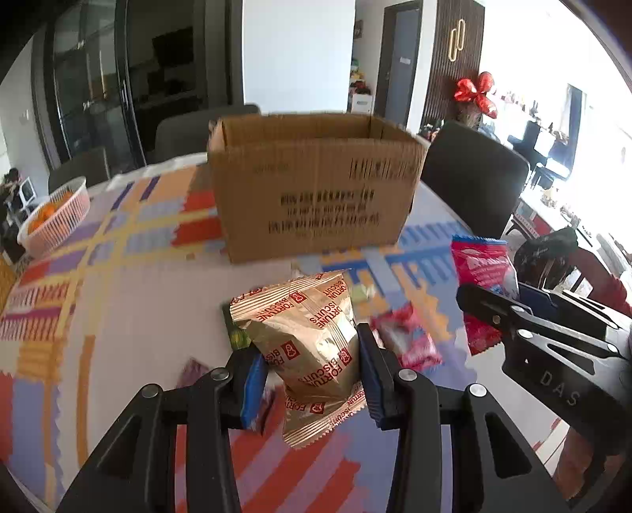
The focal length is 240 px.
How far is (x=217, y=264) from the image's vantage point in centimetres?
30.0

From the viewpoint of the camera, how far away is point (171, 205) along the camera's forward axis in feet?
1.311

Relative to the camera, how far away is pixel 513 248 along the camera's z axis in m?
1.506

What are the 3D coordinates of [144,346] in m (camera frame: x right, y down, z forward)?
(-0.188, 0.087, 0.213)

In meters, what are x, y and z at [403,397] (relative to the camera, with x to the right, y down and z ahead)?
(0.029, 0.041, 0.066)

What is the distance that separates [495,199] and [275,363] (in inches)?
30.90

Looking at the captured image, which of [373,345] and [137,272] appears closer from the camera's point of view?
[373,345]

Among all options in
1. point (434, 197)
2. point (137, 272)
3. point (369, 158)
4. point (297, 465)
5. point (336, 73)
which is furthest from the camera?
point (336, 73)

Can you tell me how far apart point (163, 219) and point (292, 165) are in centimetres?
29.1

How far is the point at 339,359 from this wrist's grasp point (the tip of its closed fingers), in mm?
36

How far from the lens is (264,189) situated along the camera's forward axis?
8.93 inches

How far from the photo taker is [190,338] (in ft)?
0.744

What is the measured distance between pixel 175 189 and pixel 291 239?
0.341 meters

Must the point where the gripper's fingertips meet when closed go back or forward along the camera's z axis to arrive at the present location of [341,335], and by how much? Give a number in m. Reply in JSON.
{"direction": "back", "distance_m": 0.026}

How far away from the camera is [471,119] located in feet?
6.108

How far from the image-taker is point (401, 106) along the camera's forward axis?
2.611 m

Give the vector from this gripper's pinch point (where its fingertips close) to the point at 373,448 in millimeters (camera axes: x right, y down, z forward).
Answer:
(52, 121, 32)

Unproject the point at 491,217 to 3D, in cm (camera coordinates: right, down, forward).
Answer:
(55.2, -15.8, 59.1)

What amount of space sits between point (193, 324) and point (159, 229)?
0.215 metres

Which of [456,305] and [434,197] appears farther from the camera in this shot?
[434,197]

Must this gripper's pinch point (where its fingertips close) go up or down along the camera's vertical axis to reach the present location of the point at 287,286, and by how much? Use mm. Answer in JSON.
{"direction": "up", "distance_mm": 26}

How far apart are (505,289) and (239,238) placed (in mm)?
260

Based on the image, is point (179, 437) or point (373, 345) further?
point (179, 437)

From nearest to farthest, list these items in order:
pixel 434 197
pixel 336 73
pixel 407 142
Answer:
pixel 407 142 < pixel 434 197 < pixel 336 73

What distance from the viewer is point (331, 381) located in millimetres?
93

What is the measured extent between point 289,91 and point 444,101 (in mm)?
1877

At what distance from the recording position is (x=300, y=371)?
94 mm
